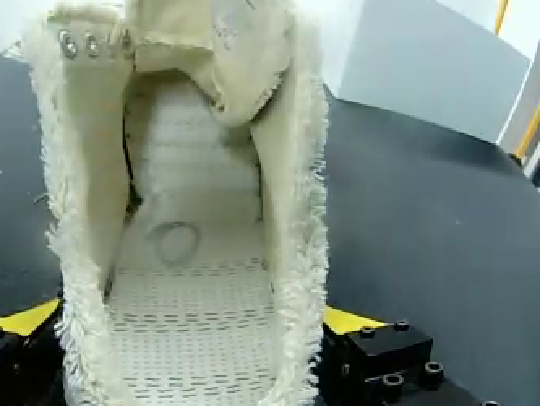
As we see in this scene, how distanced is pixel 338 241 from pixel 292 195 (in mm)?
97

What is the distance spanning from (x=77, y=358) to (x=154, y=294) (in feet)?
0.18

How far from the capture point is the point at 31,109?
0.659 ft

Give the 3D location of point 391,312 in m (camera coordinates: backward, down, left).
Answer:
(-0.155, 0.052, -0.062)

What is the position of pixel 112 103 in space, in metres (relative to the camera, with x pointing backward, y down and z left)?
(-0.128, -0.042, 0.065)

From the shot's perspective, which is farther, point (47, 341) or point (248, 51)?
point (248, 51)

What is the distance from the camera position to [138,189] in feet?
0.48

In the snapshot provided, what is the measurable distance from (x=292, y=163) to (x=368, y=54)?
284 mm

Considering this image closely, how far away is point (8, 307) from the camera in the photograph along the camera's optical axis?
0.10 m

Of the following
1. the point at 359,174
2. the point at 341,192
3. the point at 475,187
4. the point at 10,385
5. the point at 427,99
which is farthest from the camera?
the point at 427,99

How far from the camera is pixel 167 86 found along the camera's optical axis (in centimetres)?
15.3

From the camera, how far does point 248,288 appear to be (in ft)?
0.43

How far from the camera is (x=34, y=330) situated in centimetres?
6.9

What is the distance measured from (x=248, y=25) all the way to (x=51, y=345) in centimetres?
13.0

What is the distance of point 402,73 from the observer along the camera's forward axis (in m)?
0.34

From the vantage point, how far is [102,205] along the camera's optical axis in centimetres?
11.9

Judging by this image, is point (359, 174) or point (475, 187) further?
point (475, 187)

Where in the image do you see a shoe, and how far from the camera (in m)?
(185, 210), 0.149 m
